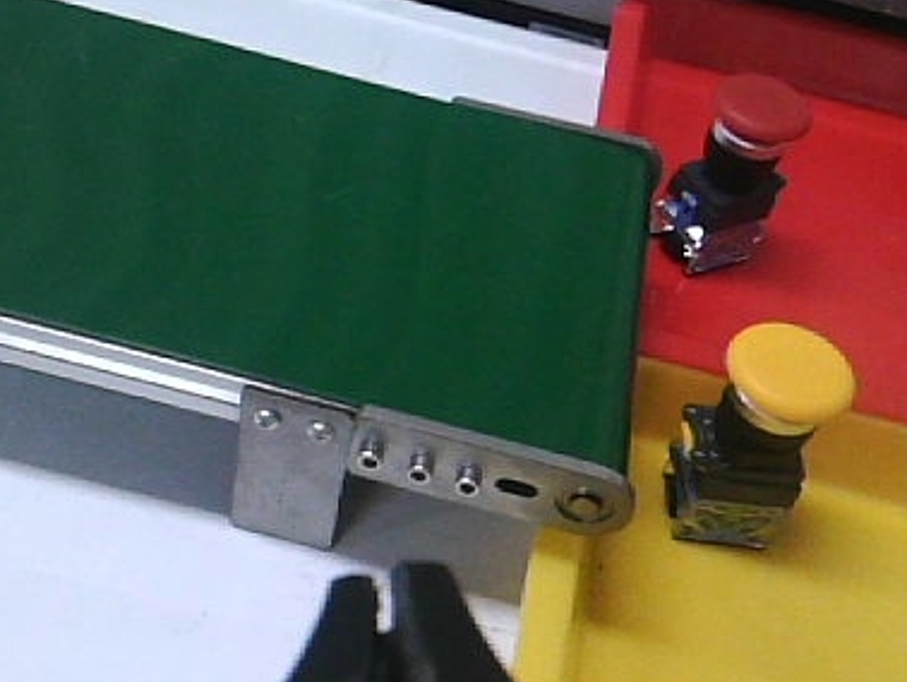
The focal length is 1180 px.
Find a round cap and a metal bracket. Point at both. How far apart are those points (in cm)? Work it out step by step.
Round cap: pixel (788, 373), depth ≈ 34.8 cm
Metal bracket: pixel (291, 440), depth ≈ 34.0 cm
Gap in the image plane ≈ 14.7 cm
Depth gap = 34.8 − 34.0 = 0.8 cm
Straight-line distance = √(gap in the image plane² + depth gap²) = √(14.7² + 0.8²) = 14.7 cm
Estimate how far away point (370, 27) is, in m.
0.586
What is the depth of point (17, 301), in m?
0.338
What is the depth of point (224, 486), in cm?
38.8
